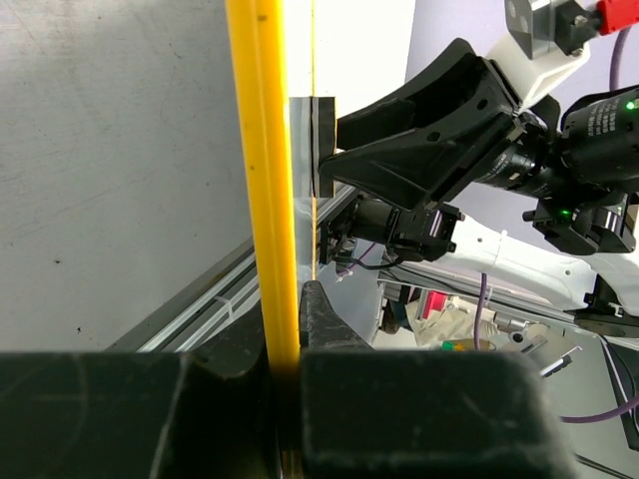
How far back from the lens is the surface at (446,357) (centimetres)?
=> The depth is 3.4 centimetres.
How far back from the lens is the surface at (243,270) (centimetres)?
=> The depth is 35.6 centimetres.
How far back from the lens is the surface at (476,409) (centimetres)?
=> The depth is 3.1 centimetres.
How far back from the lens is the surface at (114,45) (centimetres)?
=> The depth is 19.1 centimetres.
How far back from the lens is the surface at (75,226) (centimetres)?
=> The depth is 19.7 centimetres.
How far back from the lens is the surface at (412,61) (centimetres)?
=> The depth is 71.0 centimetres.
